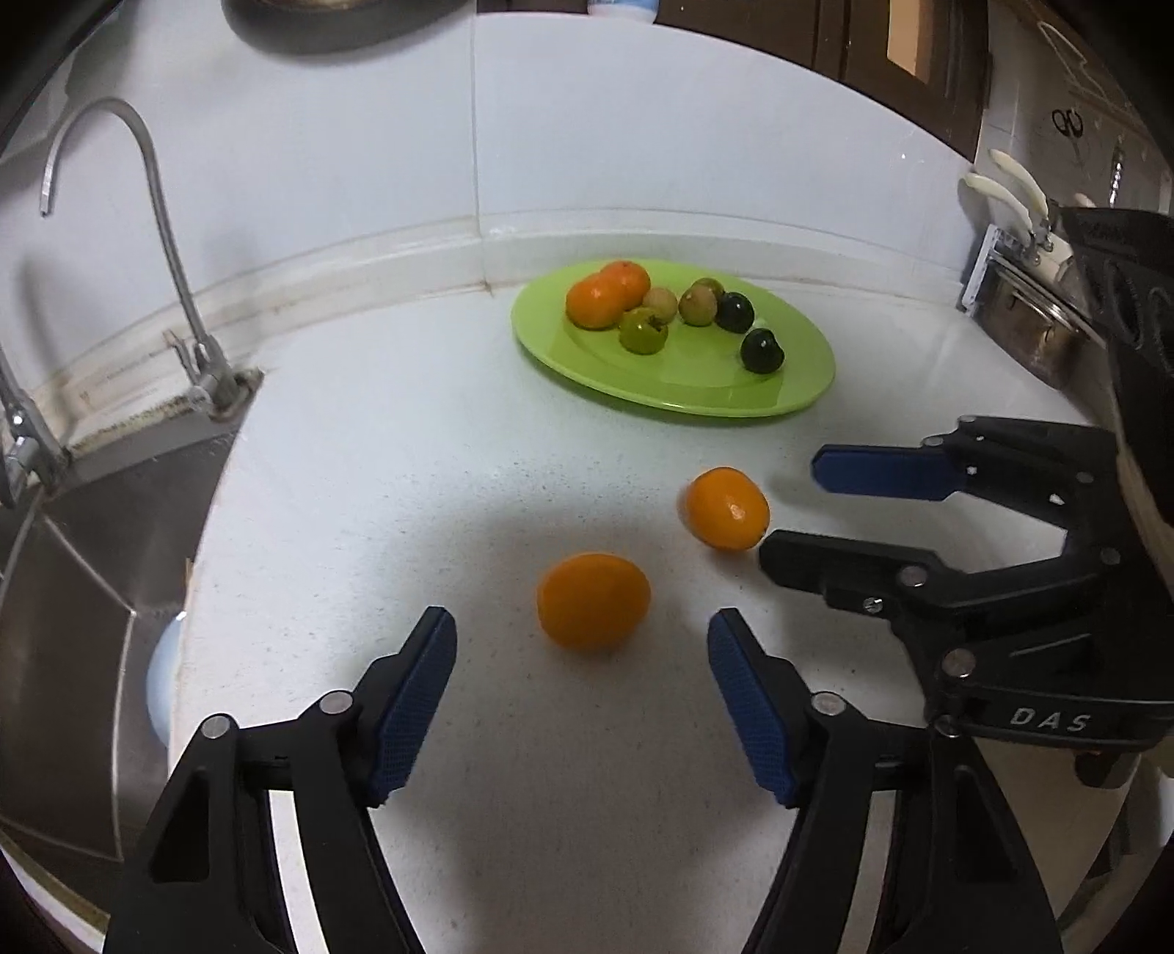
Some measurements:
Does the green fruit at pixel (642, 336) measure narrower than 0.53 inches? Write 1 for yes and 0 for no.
0
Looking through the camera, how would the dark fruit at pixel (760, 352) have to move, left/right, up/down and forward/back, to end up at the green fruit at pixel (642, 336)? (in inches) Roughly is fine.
Left 3 inches, up 0 inches, forward 0 inches
